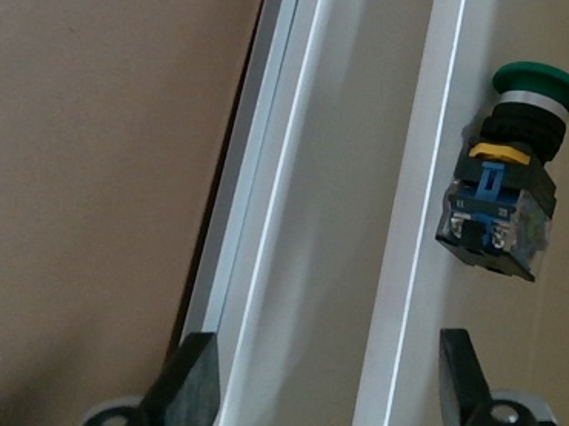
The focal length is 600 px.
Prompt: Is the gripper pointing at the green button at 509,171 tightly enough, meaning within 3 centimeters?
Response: No

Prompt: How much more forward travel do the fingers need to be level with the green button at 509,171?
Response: Projected onto the approach axis, the distance from the fingertips to the green button at 509,171 comes to 5.2 centimeters.

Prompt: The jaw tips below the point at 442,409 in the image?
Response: No.

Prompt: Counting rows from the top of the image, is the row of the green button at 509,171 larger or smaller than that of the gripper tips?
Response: The row number is smaller for the green button at 509,171.

